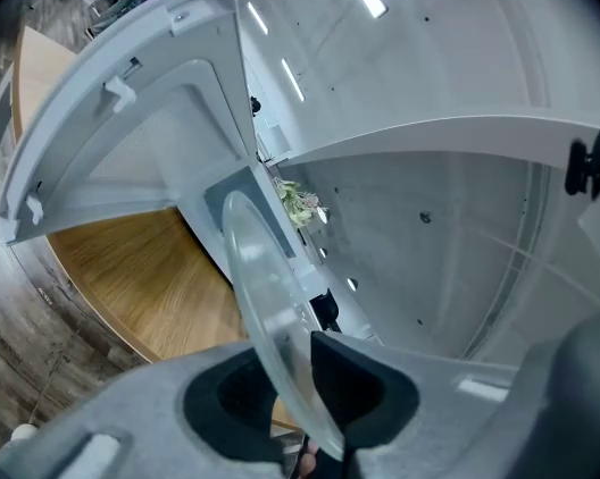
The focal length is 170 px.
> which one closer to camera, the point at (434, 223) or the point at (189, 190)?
point at (189, 190)
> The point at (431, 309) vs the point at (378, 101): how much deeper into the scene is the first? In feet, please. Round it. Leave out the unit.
2
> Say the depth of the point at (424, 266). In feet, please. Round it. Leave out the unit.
10
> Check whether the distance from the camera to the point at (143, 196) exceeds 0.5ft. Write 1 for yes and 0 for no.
1
